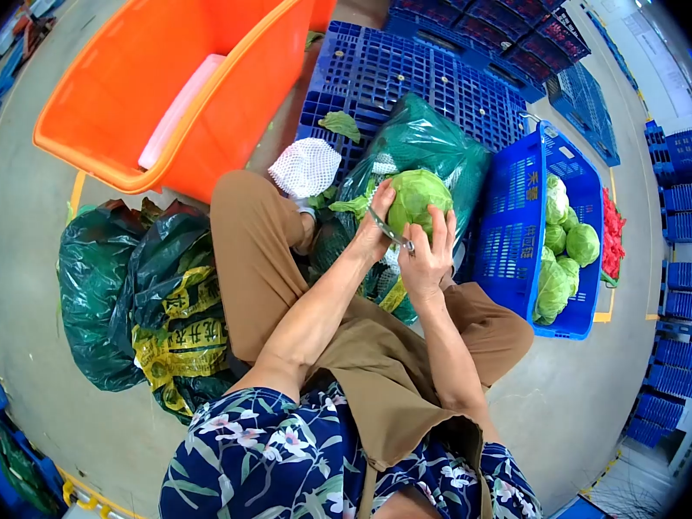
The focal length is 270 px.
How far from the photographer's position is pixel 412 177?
1.310 feet

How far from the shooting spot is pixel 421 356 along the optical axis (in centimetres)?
46.2

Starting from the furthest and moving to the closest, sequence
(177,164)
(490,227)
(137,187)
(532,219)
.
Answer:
(490,227)
(532,219)
(177,164)
(137,187)

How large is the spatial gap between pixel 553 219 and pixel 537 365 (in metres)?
1.016

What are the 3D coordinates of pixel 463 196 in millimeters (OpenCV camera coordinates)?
(379, -204, 785)

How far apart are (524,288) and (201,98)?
852 mm

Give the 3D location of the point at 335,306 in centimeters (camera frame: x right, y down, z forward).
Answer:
(-1.5, 7.2, 40.6)

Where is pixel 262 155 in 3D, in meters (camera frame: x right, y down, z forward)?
(-0.318, -0.404, 0.937)

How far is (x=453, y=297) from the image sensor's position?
0.679 m

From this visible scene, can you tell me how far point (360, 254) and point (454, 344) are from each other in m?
0.211

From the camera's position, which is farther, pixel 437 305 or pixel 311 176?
pixel 311 176

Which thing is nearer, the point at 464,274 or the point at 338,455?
the point at 338,455

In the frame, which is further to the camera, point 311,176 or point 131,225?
point 311,176

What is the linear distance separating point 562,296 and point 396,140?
65.9cm

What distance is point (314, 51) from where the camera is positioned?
97.9 centimetres

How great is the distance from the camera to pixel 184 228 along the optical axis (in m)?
0.464

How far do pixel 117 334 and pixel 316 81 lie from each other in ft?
3.342

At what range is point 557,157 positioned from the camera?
750 mm

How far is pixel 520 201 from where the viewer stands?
716 mm

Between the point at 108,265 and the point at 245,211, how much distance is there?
40.4 cm

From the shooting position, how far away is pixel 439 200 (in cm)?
39.2

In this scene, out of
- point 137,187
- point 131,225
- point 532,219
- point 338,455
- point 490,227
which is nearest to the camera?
point 338,455

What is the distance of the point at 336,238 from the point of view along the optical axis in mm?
721
